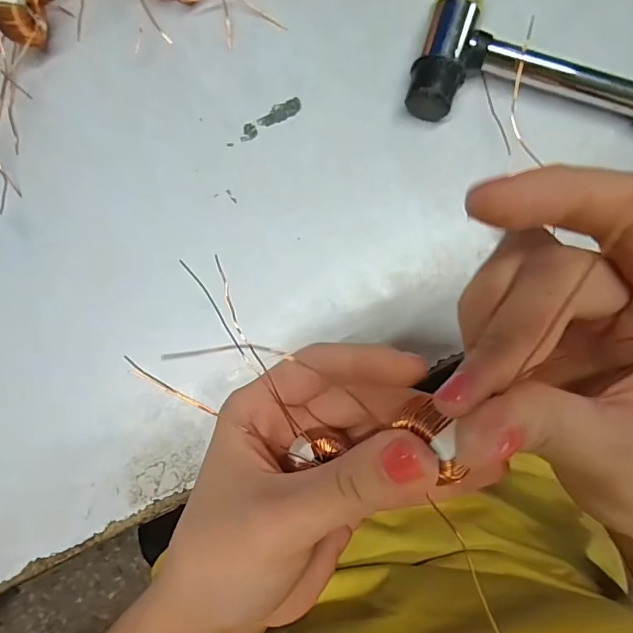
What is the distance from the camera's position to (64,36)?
23.8 cm

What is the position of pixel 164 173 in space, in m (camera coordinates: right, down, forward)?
(-0.077, -0.072, 0.231)

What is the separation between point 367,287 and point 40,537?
20.6 centimetres

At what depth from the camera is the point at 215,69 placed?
233 mm

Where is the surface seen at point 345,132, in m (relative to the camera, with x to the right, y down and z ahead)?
(0.014, -0.092, 0.233)

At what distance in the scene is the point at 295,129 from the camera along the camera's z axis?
0.232 meters

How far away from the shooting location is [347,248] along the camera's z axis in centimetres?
22.5

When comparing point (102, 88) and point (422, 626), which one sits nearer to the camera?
point (422, 626)

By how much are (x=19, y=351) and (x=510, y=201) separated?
0.233 meters

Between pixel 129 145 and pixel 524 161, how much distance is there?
192 millimetres

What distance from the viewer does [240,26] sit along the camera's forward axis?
234 mm

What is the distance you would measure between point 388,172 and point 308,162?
0.132 ft

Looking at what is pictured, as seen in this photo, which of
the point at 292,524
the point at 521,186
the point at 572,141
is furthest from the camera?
the point at 572,141

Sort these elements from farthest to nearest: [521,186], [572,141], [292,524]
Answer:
[572,141] > [292,524] > [521,186]

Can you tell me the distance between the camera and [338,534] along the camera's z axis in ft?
0.563

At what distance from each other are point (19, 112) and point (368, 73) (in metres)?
0.178

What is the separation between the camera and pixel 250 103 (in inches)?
9.14

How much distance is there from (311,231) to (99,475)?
161mm

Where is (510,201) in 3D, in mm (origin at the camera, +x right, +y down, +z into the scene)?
(44, -26, 106)

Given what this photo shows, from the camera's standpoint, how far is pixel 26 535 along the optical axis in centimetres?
21.7

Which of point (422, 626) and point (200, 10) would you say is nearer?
point (422, 626)

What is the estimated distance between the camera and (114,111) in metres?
0.234
